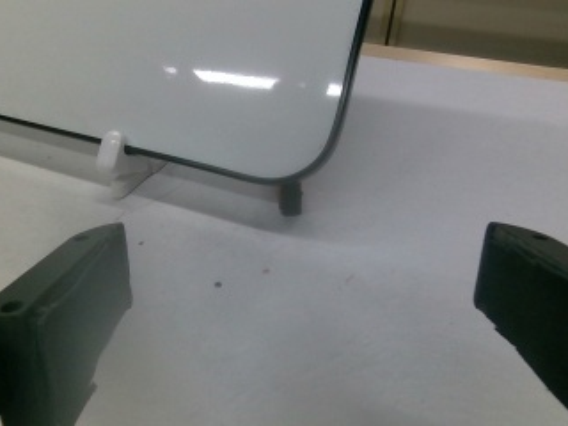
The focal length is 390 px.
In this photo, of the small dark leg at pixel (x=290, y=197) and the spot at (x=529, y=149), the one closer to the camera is the small dark leg at pixel (x=290, y=197).
